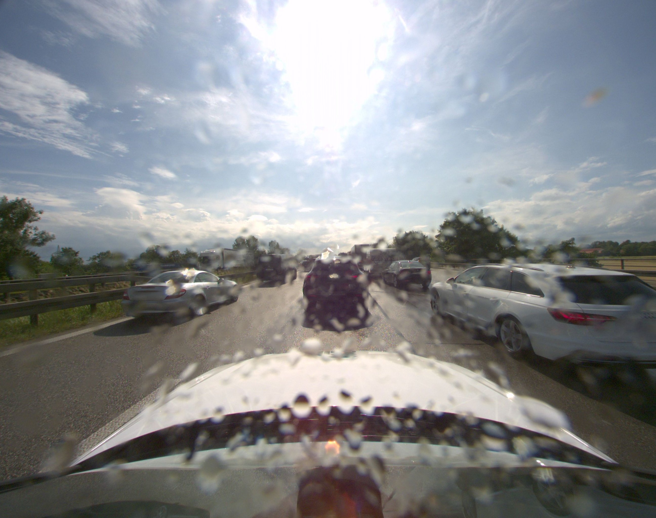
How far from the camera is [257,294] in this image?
1126 cm

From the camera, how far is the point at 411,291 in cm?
1130

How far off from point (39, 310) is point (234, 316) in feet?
13.5

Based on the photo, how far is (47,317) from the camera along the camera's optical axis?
20.4ft

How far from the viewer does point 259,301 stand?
9084 mm

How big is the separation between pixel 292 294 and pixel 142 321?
19.3 feet

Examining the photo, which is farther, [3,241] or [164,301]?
[3,241]

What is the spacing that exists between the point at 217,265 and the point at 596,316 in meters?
39.5

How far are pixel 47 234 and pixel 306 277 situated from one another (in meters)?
33.8

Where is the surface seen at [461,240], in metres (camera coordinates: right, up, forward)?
(19.87, 2.63, 37.87)

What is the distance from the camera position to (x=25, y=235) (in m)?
29.1

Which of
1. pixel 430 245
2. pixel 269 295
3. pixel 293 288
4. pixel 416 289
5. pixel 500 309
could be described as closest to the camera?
pixel 500 309

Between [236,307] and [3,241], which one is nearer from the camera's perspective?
[236,307]

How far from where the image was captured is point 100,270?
60.3 metres

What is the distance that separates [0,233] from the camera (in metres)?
21.5

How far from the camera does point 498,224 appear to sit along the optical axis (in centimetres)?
3532

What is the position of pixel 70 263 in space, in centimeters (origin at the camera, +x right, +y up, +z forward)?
(-6127, -141, 5732)

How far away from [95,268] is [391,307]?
267 feet

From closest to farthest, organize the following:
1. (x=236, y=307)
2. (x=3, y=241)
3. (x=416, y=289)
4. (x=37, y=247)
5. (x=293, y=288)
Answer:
(x=236, y=307)
(x=416, y=289)
(x=293, y=288)
(x=3, y=241)
(x=37, y=247)

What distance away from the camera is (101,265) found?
2381 inches

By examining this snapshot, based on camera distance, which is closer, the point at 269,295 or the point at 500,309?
the point at 500,309

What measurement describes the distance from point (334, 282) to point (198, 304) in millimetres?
3848

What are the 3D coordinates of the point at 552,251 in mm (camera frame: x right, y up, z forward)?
(25666, 767, 28669)
